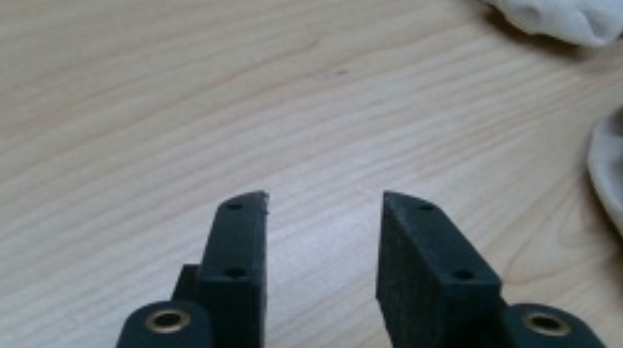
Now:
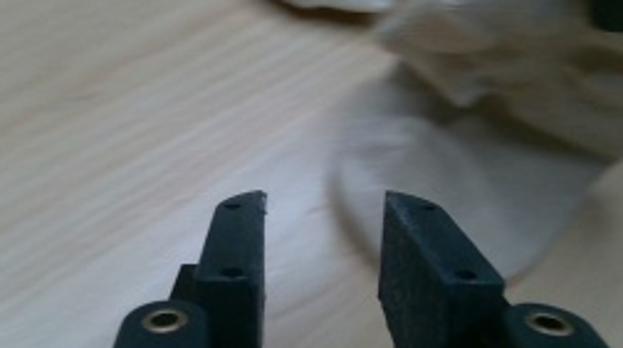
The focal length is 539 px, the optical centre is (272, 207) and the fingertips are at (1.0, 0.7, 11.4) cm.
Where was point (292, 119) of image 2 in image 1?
[518, 125]
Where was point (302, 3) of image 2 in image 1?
[530, 28]
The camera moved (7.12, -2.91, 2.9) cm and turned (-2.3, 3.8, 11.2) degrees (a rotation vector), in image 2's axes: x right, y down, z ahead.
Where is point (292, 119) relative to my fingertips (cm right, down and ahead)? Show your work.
Same point in image 1: (518, 125)
Lens distortion: small
With the camera's turn undone = (518, 125) rotated by (2.3, -3.8, -11.2) degrees = (456, 63)
Shift in x = 456 - 292 = 164 px
Pixels from centre = 456 - 272 = 184 px
Depth = (focal length · move right - pixels from centre · move ahead) / shift = (539 · 7.12 - 184 · 2.9) / 164 = (3837.68 - 533.6) / 164 = 3304.08 / 164 = 20.1 cm
Right of the camera = (x - centre x) · depth / focal length = (292 - 272) · 20.1 / 539 = 0.7 cm
Down from the camera = (y - centre y) · depth / focal length = (119 - 207) · 20.1 / 539 = -3.3 cm
From the fingertips = (right, down, depth) - fingertips = (0.7, -3.3, 20.1) - (1.0, 0.7, 11.4) = (-0.3, -4.0, 8.7) cm
Is that point where the fingertips would close? no
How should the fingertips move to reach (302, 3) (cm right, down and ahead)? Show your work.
Same point in image 1: (530, 28)
Lens distortion: small
With the camera's turn undone = (530, 28) rotated by (2.3, -3.8, -11.2) degrees = (450, -34)
Shift in x = 450 - 302 = 148 px
Pixels from centre = 450 - 272 = 178 px
Depth = (focal length · move right - pixels from centre · move ahead) / shift = (539 · 7.12 - 178 · 2.9) / 148 = (3837.68 - 516.2) / 148 = 3321.48 / 148 = 22.4 cm
Right of the camera = (x - centre x) · depth / focal length = (302 - 272) · 22.4 / 539 = 1.2 cm
Down from the camera = (y - centre y) · depth / focal length = (3 - 207) · 22.4 / 539 = -8.5 cm
From the fingertips = (right, down, depth) - fingertips = (1.2, -8.5, 22.4) - (1.0, 0.7, 11.4) = (0.2, -9.2, 11.0) cm
Is that point where the fingertips would close? no
